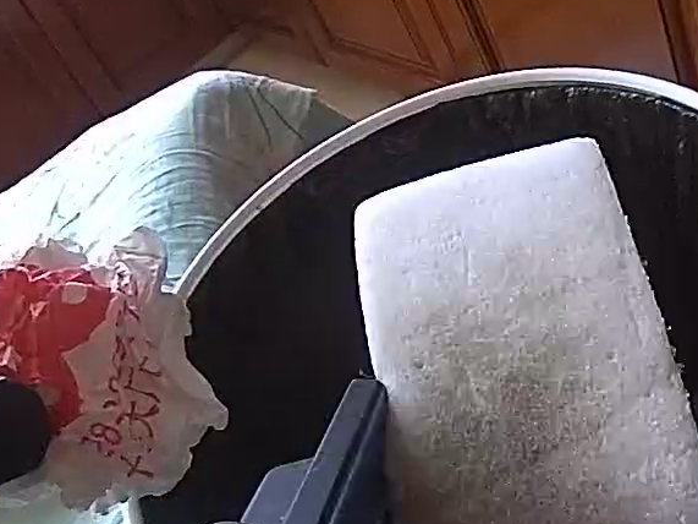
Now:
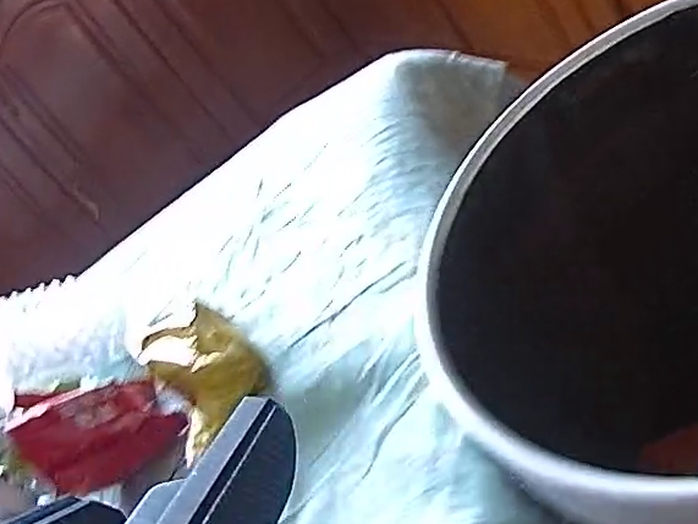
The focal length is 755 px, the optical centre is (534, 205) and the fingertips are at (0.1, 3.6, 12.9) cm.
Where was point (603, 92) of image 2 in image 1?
[361, 178]
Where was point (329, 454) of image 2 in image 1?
out of view
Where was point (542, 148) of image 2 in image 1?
[283, 243]
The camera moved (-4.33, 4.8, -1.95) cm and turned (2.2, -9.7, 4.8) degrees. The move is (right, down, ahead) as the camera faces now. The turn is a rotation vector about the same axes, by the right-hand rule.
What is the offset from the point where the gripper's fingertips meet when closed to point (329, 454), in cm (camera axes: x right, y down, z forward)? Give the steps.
Match in image 1: out of view, so can't triangulate
Depth ≈ 23.9 cm
Right of the camera ≈ -7.0 cm
Down from the camera ≈ 8.4 cm
From the fingertips = (right, down, depth) - fingertips = (-7.0, 8.4, 23.9) - (0.1, 3.6, 12.9) = (-7.1, 4.8, 11.0) cm
Between the fingers? no
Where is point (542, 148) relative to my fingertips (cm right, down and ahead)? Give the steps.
Match in image 1: (283, 243)
Lens distortion: small
Corrected for the turn = (283, 243) rotated by (-2.2, 9.7, -4.8) degrees = (423, 285)
Parallax in y = 285 - 148 = 137 px
Pixels from centre = 285 - 205 = 80 px
Depth = (focal length · move down - pixels from centre · move ahead) / parallax = (755 · 4.8 - 80 · (-1.95)) / 137 = (3624 - (-156)) / 137 = 3780 / 137 = 27.6 cm
Right of the camera = (x - centre x) · depth / focal length = (542 - 534) · 27.6 / 755 = 0.3 cm
Down from the camera = (y - centre y) · depth / focal length = (148 - 205) · 27.6 / 755 = -2.1 cm
From the fingertips = (right, down, depth) - fingertips = (0.3, -2.1, 27.6) - (0.1, 3.6, 12.9) = (0.2, -5.7, 14.7) cm
Between the fingers? no
